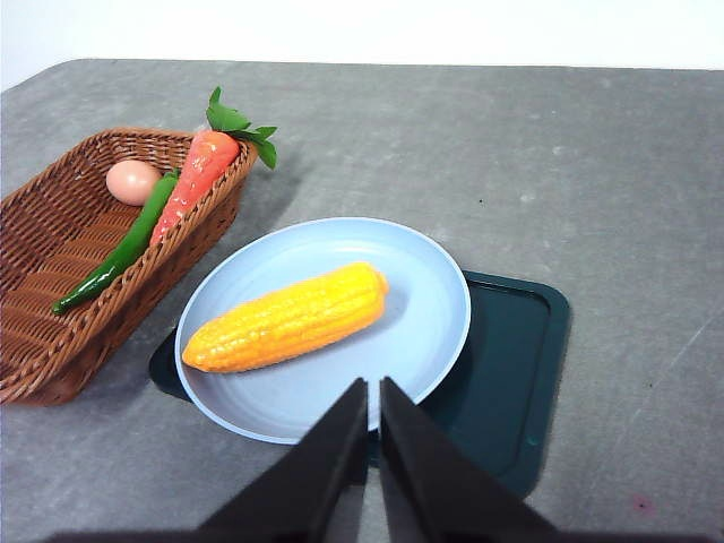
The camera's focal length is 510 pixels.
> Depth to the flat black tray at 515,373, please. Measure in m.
0.322
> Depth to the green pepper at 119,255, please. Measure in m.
0.427
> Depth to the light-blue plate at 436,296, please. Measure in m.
0.363
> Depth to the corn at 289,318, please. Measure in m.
0.318
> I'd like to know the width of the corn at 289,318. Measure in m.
0.044
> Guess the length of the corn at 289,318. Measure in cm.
13.7
